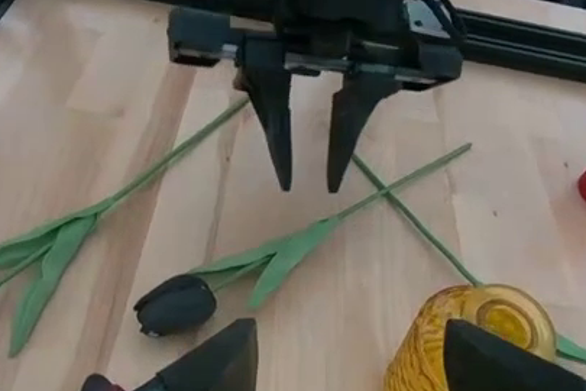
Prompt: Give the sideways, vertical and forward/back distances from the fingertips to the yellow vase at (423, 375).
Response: Right: 4.6 centimetres; down: 8.2 centimetres; forward: 10.1 centimetres

